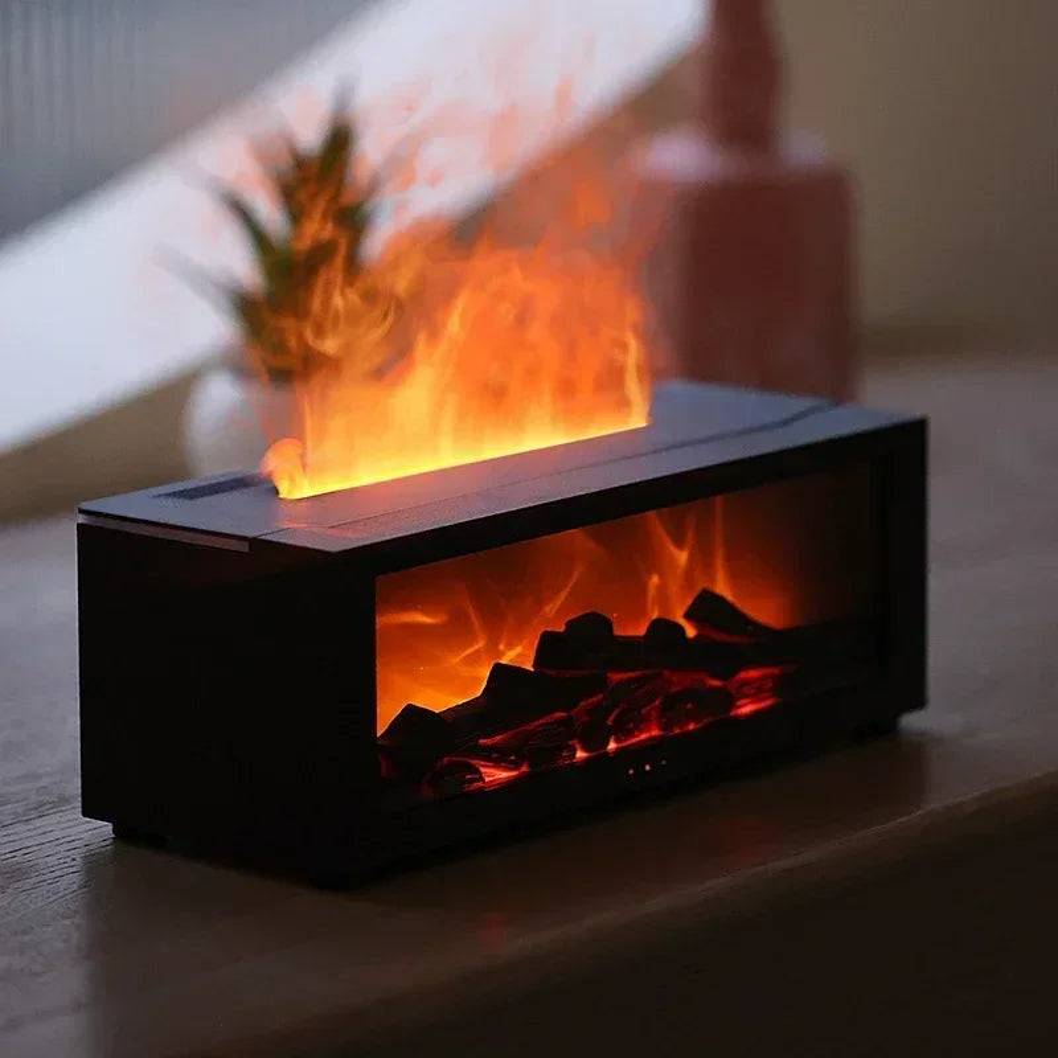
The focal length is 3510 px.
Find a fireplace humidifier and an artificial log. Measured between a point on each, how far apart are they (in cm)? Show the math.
Fireplace humidifier: at (500, 634), depth ≈ 83.4 cm
Artificial log: at (644, 652), depth ≈ 85.3 cm
Offset in the image plane ≈ 3.5 cm
Depth offset = 85.3 − 83.4 = 1.9 cm
Distance = √(offset in the image plane² + depth offset²) = √(3.5² + 1.9²) = 4.0 cm
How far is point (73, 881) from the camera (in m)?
0.81
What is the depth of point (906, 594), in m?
0.91
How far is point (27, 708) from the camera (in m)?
0.96
